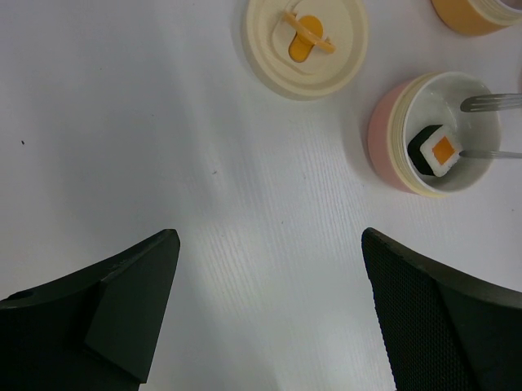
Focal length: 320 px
Operator: The orange-rimmed bowl at column 469, row 16 — how far ahead of the fingertips along the approach axis? In millimetres, please.
Robot: 245 millimetres.
Operator: The pink-rimmed bowl at column 383, row 138 and the sushi roll at column 436, row 151, which one is more close to the robot fingers?
Robot: The pink-rimmed bowl.
Operator: Left/right offset of the orange-rimmed bowl at column 469, row 16 with respect to the end effector? In millimetres, please.
Robot: 191 millimetres to the right.
